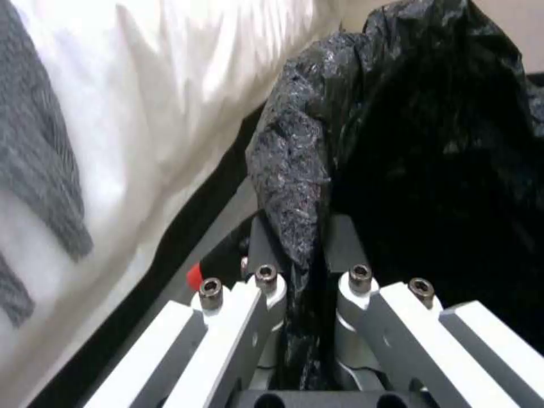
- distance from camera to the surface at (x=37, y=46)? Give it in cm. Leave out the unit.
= 22.8
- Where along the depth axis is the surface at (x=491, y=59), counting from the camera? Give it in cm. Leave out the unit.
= 15.6
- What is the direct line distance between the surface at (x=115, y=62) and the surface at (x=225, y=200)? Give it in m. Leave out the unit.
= 0.319
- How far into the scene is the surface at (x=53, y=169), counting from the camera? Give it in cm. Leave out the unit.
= 22.7
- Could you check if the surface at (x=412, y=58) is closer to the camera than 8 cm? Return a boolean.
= False
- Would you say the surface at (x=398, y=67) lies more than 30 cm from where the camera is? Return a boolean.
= False
